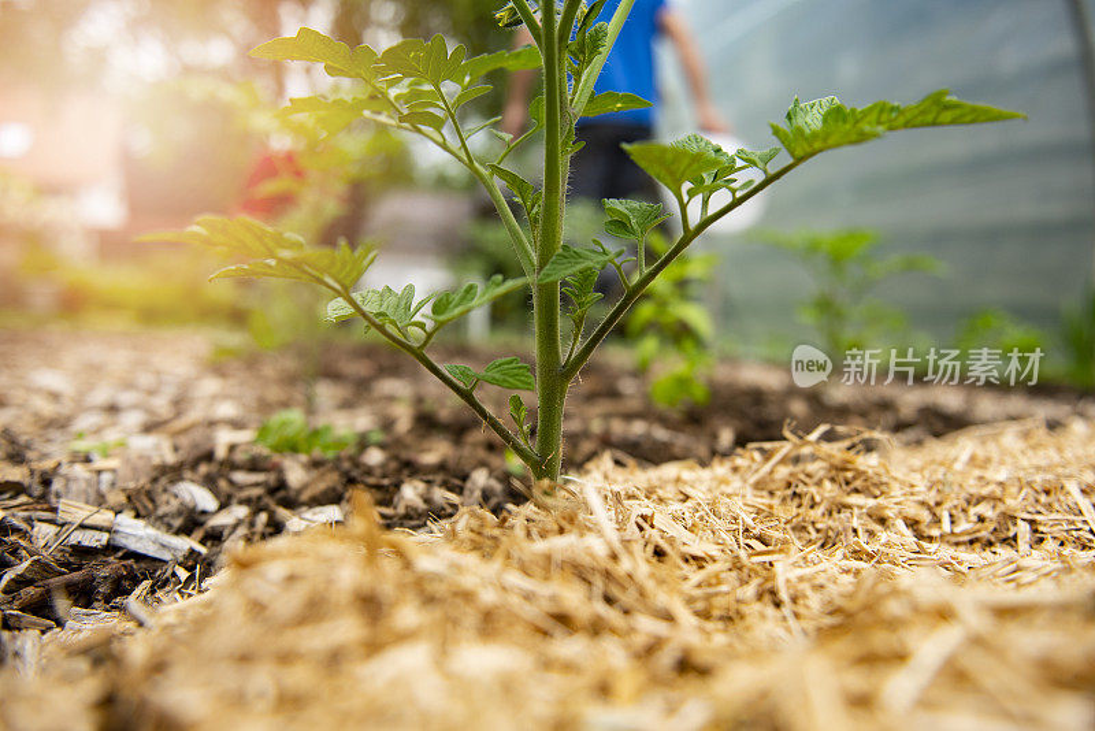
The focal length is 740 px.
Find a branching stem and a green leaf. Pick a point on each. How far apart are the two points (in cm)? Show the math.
Branching stem: at (656, 270), depth ≈ 27.1 cm
Green leaf: at (873, 122), depth ≈ 25.2 cm
Difference in the image plane ≈ 8.5 cm
Depth difference = 27.1 - 25.2 = 1.9 cm
Total distance = √(difference in the image plane² + depth difference²) = √(8.5² + 1.9²) = 8.7 cm
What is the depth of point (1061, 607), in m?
0.228
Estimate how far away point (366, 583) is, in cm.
23.6
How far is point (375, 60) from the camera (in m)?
0.275
